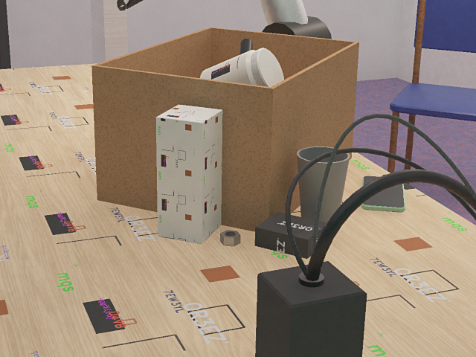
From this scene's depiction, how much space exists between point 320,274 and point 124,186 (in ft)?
2.043

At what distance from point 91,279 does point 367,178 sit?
1.854 ft

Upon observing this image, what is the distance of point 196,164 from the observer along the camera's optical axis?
1.168 metres

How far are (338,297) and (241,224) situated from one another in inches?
20.89

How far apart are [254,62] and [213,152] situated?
0.538ft

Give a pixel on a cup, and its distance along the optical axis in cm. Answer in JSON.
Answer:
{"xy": [314, 181], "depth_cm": 123.0}

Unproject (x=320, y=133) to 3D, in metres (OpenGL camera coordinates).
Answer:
(0.137, 0.074, -1.394)

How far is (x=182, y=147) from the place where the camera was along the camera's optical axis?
45.96 inches

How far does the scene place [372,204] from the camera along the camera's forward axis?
1.344 metres

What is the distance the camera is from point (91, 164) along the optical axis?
5.002ft

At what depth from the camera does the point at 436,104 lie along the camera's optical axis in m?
3.268

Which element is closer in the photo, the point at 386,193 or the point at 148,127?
the point at 148,127

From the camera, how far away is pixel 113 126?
1.303 m

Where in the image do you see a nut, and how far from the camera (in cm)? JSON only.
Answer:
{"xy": [230, 238], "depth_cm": 119.7}

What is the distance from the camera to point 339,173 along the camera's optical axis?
4.032ft

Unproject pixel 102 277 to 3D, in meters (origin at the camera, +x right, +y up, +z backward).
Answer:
(-0.177, -0.130, -1.101)

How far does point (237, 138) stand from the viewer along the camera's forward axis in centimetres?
121.7

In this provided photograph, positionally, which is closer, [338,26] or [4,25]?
[4,25]

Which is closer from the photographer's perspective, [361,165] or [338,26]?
[361,165]
